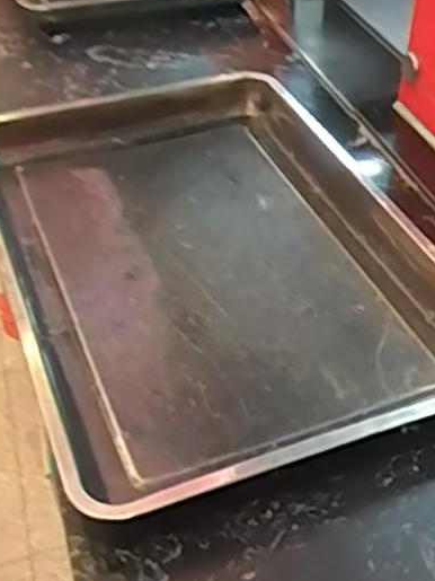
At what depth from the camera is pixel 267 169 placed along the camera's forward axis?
915mm

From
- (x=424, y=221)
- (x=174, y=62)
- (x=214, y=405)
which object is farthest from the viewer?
(x=174, y=62)

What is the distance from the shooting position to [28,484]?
5.883ft

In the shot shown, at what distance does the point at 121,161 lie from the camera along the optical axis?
92.5 centimetres

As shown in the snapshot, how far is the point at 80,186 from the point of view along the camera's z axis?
885 millimetres

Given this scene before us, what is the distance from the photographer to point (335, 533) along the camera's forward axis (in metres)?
0.569

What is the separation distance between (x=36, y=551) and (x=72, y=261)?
3.682 ft

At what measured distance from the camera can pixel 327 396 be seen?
0.665m

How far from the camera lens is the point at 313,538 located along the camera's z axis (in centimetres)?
56.6

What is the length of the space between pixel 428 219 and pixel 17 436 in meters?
1.301

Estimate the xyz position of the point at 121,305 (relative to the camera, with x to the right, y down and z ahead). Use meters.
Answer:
(-0.089, 0.014, 0.748)

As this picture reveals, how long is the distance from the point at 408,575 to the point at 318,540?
6.7 cm

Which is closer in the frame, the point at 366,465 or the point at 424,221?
the point at 366,465

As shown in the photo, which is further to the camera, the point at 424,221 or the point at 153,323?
the point at 424,221

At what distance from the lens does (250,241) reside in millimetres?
829

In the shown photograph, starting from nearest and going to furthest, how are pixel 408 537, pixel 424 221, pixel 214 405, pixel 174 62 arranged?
1. pixel 408 537
2. pixel 214 405
3. pixel 424 221
4. pixel 174 62

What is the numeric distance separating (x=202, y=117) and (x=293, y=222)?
21.5cm

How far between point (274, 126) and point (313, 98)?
0.491ft

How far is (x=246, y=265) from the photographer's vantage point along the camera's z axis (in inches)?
31.39

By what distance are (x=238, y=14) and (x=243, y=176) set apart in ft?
1.486

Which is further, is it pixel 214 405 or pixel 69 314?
pixel 69 314

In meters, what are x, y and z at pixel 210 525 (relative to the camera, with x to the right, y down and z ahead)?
(-0.005, 0.171, 0.577)

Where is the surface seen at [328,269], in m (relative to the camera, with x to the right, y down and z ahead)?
(0.111, -0.021, 0.794)
